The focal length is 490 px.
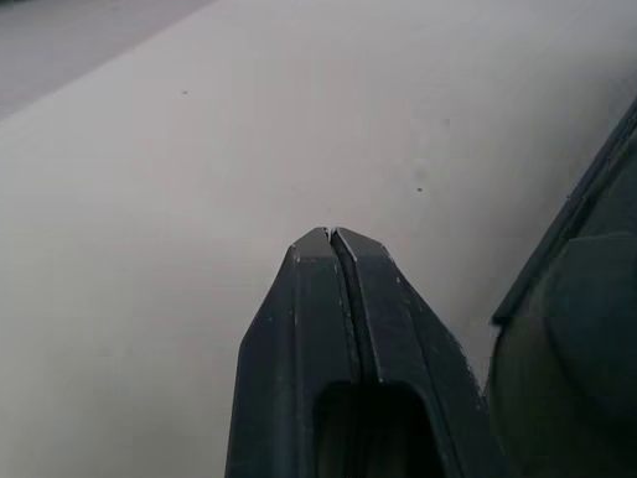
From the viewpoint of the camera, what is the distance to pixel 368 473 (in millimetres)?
66

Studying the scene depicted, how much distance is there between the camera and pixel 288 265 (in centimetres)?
7.6

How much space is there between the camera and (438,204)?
0.518 ft

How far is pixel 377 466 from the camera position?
6.5 cm

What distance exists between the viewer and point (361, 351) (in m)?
0.063

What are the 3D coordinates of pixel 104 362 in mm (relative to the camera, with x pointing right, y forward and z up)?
(-54, 122, -31)

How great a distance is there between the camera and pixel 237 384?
6.2 cm

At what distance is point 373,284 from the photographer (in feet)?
0.235

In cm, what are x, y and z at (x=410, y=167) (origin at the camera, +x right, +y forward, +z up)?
(3.2, 17.2, 2.5)

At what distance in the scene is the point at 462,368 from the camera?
0.065 metres

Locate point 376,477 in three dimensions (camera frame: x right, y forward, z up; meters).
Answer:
(0.008, 0.066, -0.032)

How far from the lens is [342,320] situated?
0.066m

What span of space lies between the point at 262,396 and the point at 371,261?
0.090 ft
